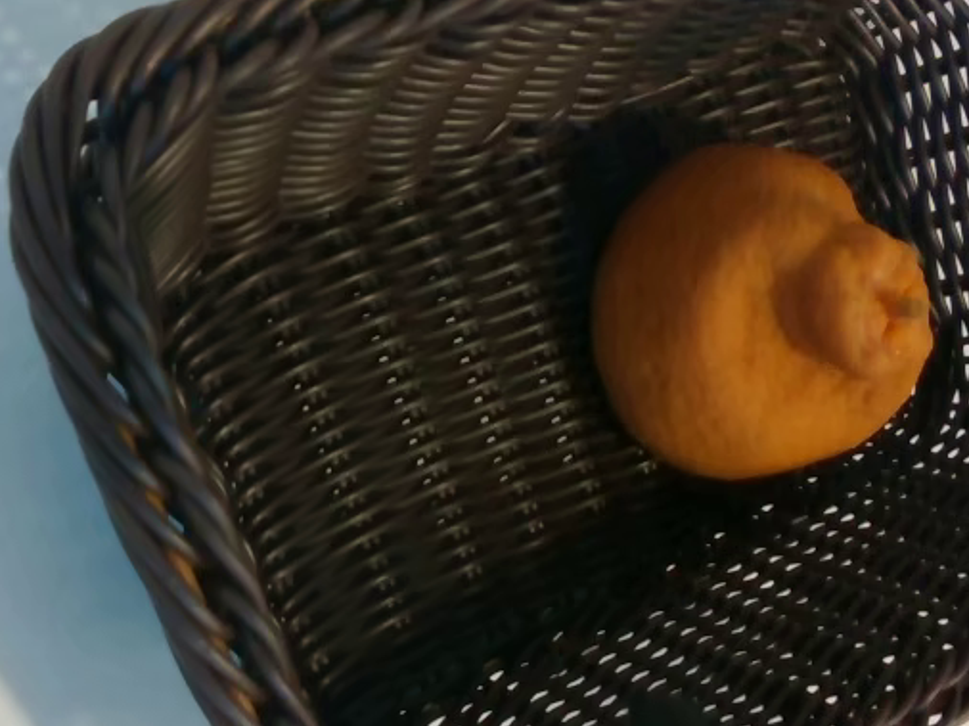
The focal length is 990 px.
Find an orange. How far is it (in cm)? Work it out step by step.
Location: (765, 338)
Endpoints: (633, 206), (869, 435)
Size in the image = √((869 − 633)² + (435 − 206)²) = 329 px
Real size ≈ 6.3 cm
Depth = focal length × real size ÷ size in the image = 990 × 6.3 ÷ 329 = 19.0 cm
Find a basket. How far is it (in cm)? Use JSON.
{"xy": [309, 219], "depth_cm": 17.2}
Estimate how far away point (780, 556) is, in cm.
20.5
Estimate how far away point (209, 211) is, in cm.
15.6
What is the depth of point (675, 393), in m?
0.18
